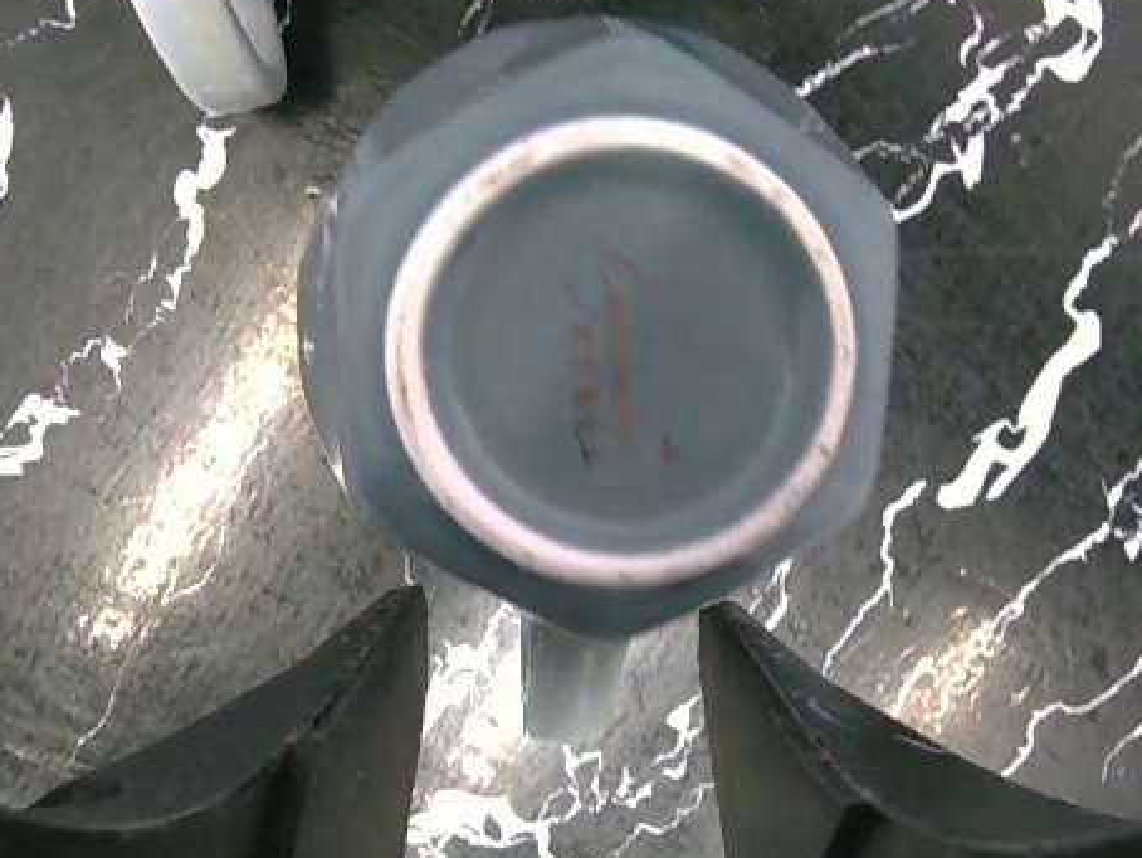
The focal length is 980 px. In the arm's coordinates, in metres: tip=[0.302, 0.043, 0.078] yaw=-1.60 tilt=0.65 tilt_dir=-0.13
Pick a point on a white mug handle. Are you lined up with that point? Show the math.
White mug handle: pixel (202, 8)
Going straight down, the gripper lands at: (549, 515)
Gap right in the picture ≈ -0.054 m
Gap up in the picture ≈ 0.089 m
Picture right, in the arm's axes = (cos(yaw), sin(yaw)) = (cos(-1.60), sin(-1.60)) = (-0.029, -1.000)
Picture up, in the arm's axes = (-sin(yaw), cos(yaw)) = (1.000, -0.029)
Move = gap right · picture right + gap up · picture up = -0.054 · (-0.029, -1.000) + 0.089 · (1.000, -0.029) = (0.091, 0.051) m
Goal = tip + move = (0.302, 0.043) + (0.091, 0.051) = (0.393, 0.094) m
Distance to move = √(0.091² + 0.051²) = 0.104 m
Lined up (within 0.02 m)? 0.104 ≥ 0.02, so no
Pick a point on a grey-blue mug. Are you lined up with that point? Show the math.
Grey-blue mug: pixel (617, 348)
Going straight down, the gripper lands at: (549, 515)
Gap right in the picture ≈ 0.002 m
Gap up in the picture ≈ 0.044 m
Picture right, in the arm's axes = (cos(yaw), sin(yaw)) = (cos(-1.60), sin(-1.60)) = (-0.029, -1.000)
Picture up, in the arm's axes = (-sin(yaw), cos(yaw)) = (1.000, -0.029)
Move = gap right · picture right + gap up · picture up = 0.002 · (-0.029, -1.000) + 0.044 · (1.000, -0.029) = (0.044, -0.003) m
Goal = tip + move = (0.302, 0.043) + (0.044, -0.003) = (0.346, 0.040) m
Distance to move = √(0.044² + (-0.003)²) = 0.044 m
Lined up (within 0.02 m)? 0.044 ≥ 0.02, so no
